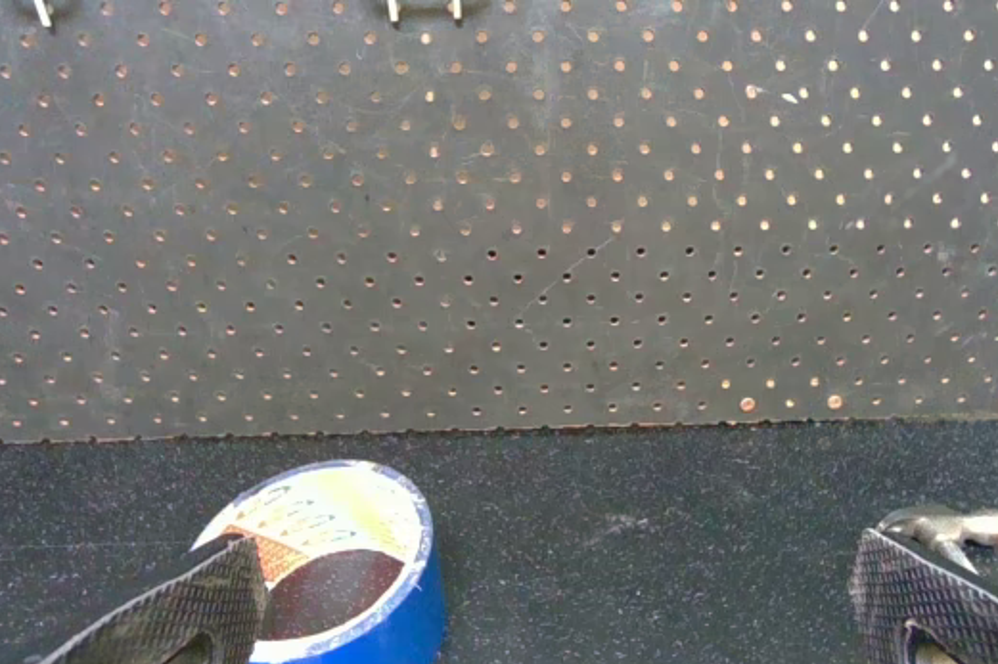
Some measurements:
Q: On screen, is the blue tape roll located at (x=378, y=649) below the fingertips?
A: Yes.
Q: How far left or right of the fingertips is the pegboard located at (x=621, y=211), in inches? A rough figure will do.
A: 1 inch to the right to line up with the pegboard located at (x=621, y=211).
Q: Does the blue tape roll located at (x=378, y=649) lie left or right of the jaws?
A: Hmm, left.
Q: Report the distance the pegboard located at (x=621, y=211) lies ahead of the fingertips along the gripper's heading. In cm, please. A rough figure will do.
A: Something like 24 centimeters.
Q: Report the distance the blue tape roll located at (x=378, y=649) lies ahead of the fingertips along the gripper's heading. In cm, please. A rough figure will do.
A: Around 6 centimeters to go.
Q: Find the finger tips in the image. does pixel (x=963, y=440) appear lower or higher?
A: In the image, pixel (x=963, y=440) appears higher than the finger tips.
